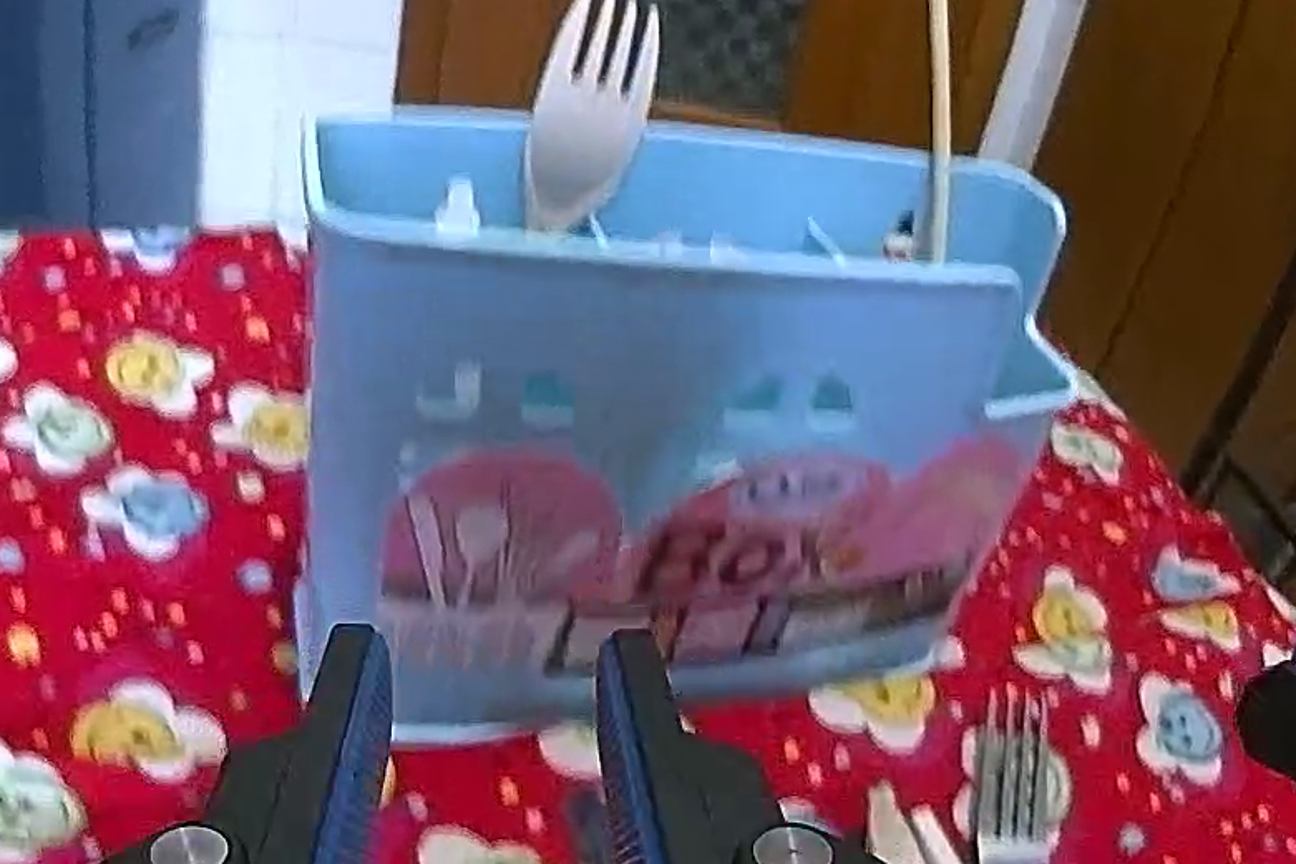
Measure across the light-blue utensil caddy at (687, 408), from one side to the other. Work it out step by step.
Real span ≈ 14.1 cm
Opposite edges: (682, 692), (692, 126)
Span in pixels = √((692 − 682)² + (692 − 126)²) = 566 px
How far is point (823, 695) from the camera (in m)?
0.256
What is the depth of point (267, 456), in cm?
33.2
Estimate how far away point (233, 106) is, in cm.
146.5
